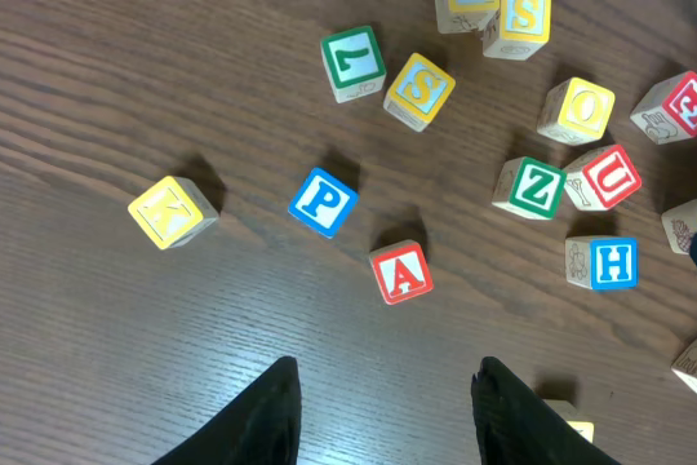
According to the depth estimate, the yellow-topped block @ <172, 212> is 229 millimetres from the camera.
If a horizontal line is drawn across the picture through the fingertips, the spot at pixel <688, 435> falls below it.
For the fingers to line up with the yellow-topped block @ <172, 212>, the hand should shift 115 millimetres left.
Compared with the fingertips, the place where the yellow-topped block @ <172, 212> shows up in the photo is higher.
